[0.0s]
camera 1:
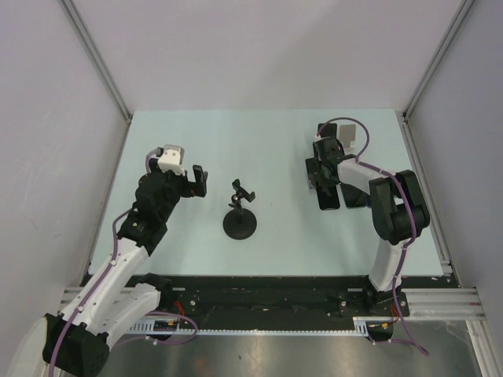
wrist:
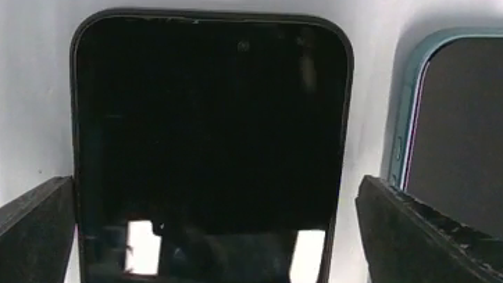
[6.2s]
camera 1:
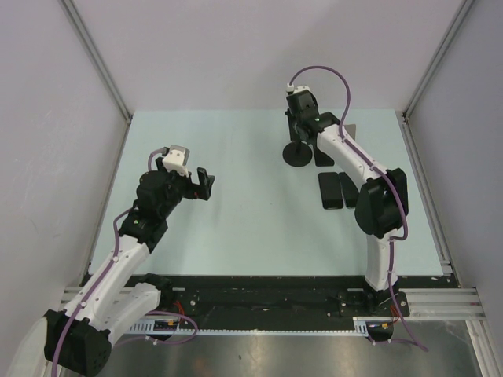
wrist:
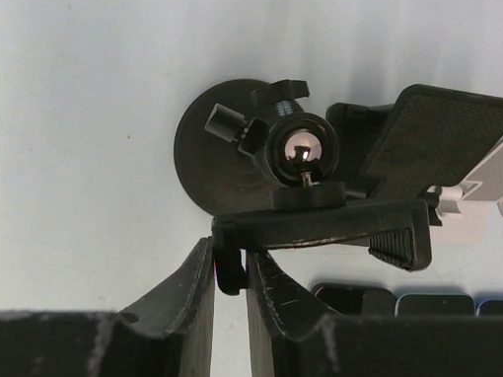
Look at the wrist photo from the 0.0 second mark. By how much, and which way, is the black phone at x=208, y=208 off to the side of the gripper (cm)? 0.2 to the left
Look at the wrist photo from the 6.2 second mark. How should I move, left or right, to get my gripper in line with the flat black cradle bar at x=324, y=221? right
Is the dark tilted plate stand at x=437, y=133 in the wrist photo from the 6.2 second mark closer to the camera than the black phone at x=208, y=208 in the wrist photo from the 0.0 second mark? no
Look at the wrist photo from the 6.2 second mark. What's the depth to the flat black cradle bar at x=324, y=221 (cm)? 14.0
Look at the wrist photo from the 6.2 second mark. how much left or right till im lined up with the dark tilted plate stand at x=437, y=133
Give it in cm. 11.4 to the right
